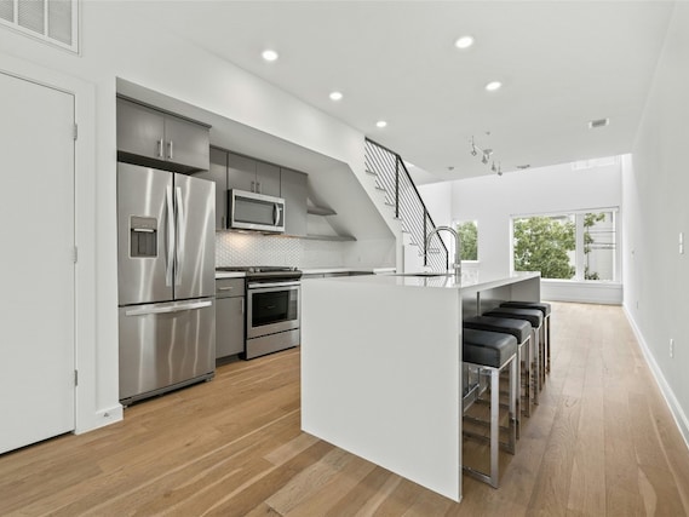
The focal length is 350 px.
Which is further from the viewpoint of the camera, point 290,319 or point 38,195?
point 290,319

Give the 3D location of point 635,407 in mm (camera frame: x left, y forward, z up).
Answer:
(-2046, 2593, -1051)

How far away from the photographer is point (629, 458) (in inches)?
76.3

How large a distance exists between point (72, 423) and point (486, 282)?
2.58 meters

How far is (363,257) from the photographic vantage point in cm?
576

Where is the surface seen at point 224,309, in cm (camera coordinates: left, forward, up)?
(118, 342, -50)

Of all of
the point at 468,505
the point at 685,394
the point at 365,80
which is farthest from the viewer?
the point at 365,80

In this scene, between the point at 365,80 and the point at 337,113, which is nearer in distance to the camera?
the point at 365,80

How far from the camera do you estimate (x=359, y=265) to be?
582 centimetres

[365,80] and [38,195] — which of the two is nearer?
[38,195]

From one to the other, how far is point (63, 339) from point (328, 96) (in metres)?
3.05

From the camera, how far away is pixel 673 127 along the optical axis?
96.0 inches

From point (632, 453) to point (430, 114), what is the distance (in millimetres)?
3485

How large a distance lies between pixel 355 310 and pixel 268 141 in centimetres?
233

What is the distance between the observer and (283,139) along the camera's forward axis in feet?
11.4

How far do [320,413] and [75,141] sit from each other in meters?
2.21

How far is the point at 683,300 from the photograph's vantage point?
2.20m

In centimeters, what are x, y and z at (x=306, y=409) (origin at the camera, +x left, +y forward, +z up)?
(23, 215, -92)

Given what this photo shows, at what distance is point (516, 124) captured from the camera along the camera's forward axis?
4445mm

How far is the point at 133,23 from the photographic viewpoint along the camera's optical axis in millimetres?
2325

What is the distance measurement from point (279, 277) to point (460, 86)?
8.79ft

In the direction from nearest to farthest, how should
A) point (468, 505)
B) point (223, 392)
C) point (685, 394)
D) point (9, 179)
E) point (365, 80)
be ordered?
point (468, 505)
point (9, 179)
point (685, 394)
point (223, 392)
point (365, 80)

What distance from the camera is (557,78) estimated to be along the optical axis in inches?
131
